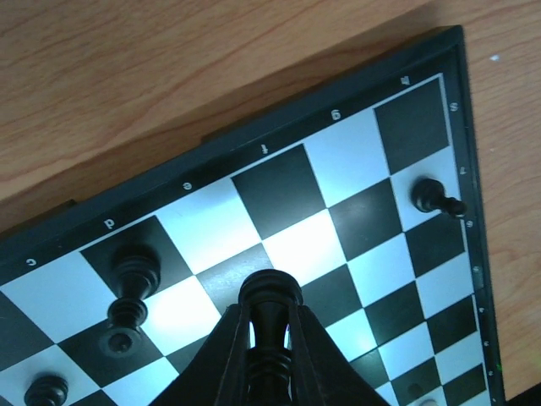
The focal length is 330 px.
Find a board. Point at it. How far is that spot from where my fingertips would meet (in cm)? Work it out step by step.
Where the fingertips would meet: pixel (269, 323), depth ≈ 9.5 cm
Board: pixel (301, 190), depth ≈ 13.7 cm
Ahead = object depth − fingertip depth = 13.7 − 9.5 = 4.2 cm
Right of the fingertips ≈ 1.3 cm
Down from the fingertips ≈ -4.0 cm
Straight-line distance = √(ahead² + right² + down²) = √(4.2² + 1.3² + (-4.0)²) = 5.9 cm
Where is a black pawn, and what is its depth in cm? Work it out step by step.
Location: (428, 198)
Edge pixels: (412, 192), (463, 202)
Size in the image = √((463 − 412)² + (202 − 192)²) = 52 px
Physical size ≈ 2.1 cm
Depth = focal length × physical size / size in the image = 330 × 2.1 / 52 = 13.3 cm
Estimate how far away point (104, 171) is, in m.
0.131
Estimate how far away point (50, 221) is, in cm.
11.8
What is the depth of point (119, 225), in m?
0.123
